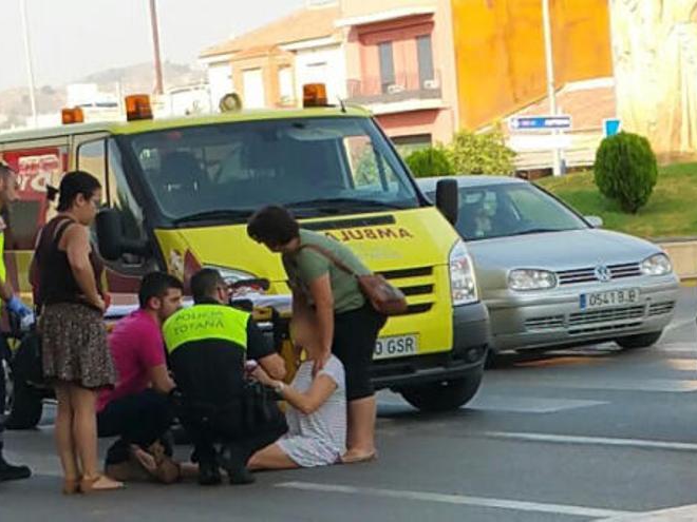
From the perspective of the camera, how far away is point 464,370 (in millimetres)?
12978

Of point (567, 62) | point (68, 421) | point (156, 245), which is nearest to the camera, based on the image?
point (68, 421)

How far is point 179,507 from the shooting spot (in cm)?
1013

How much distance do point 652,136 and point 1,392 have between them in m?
24.1

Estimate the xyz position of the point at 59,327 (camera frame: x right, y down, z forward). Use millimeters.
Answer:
(-1559, 359, 10566)

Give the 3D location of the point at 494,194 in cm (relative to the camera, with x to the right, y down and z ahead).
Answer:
(134, -61, 1805)

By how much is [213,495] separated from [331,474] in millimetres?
785

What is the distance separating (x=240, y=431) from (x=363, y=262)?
6.24 feet

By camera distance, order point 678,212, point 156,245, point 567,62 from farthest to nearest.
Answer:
1. point 567,62
2. point 678,212
3. point 156,245

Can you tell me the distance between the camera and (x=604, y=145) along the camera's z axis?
3005 cm

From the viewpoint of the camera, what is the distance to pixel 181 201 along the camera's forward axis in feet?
42.7

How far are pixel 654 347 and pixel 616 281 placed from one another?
1225 millimetres

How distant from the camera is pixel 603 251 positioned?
54.7 feet

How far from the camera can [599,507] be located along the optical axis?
910cm

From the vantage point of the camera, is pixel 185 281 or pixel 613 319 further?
pixel 613 319

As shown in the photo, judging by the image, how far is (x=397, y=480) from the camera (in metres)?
10.6

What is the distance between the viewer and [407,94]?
2635 inches

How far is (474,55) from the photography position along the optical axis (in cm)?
6691

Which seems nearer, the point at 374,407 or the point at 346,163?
the point at 374,407

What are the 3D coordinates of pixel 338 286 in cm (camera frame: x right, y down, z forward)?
(-6, 15, 1124)

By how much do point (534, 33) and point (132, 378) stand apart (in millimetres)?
58787

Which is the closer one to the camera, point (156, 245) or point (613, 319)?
point (156, 245)

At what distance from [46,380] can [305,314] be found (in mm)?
1572
